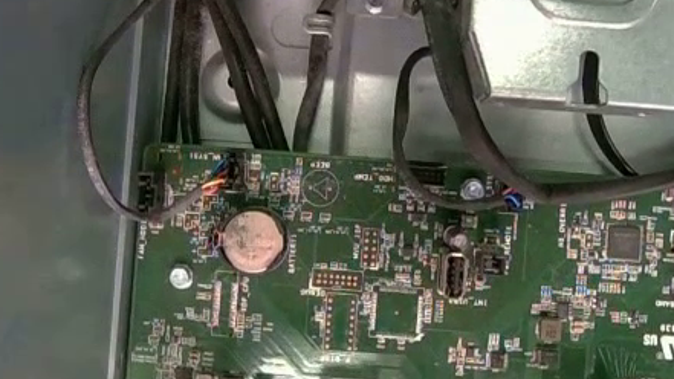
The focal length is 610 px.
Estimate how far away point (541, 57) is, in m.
0.121
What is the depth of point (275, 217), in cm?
19.6
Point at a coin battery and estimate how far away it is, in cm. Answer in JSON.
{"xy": [252, 242], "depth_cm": 19.5}
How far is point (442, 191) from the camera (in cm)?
20.2
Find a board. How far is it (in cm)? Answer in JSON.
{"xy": [385, 309], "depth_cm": 20.1}
